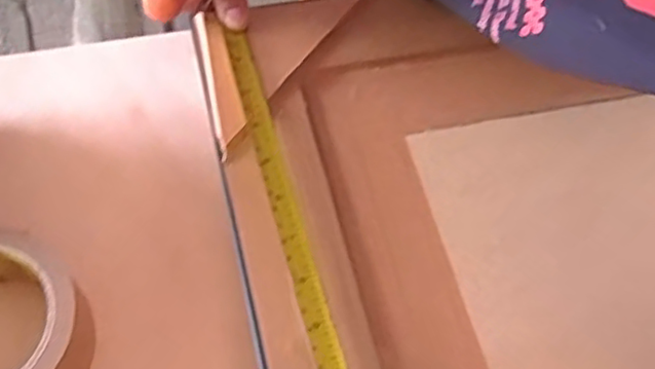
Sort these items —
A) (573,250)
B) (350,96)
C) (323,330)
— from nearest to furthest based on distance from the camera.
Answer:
(323,330) < (573,250) < (350,96)

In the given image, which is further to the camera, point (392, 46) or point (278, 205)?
point (392, 46)

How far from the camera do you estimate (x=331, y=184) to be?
384mm

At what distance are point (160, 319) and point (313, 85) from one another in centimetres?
17.3

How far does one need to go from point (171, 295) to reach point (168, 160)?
0.309ft

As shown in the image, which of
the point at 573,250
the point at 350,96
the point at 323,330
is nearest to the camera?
the point at 323,330

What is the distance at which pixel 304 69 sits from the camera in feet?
1.372

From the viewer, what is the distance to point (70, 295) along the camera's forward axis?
320mm

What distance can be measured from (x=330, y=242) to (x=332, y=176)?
4.5cm

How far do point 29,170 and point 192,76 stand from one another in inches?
4.95

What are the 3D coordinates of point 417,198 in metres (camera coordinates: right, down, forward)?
(0.052, 0.009, 0.386)

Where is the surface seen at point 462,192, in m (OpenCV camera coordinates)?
(0.079, 0.005, 0.391)

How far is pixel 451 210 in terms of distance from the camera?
383 mm

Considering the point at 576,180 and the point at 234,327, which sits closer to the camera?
the point at 234,327

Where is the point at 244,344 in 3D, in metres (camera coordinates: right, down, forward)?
(-0.047, 0.090, 0.360)

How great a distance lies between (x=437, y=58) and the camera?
0.441 meters

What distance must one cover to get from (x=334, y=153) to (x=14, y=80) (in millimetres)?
227

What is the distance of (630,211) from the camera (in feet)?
1.282

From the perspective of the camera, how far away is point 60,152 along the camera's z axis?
414mm

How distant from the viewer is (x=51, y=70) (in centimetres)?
44.1

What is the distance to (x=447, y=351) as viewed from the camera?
343 millimetres

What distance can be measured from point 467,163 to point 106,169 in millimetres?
230
